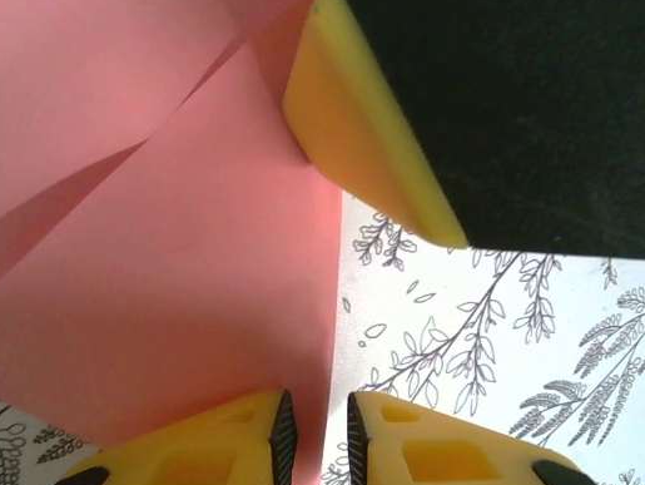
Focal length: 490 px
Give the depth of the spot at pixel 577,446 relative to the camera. 5.7 inches
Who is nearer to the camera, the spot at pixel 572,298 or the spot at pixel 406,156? the spot at pixel 406,156
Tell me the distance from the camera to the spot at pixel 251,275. 3.6 inches
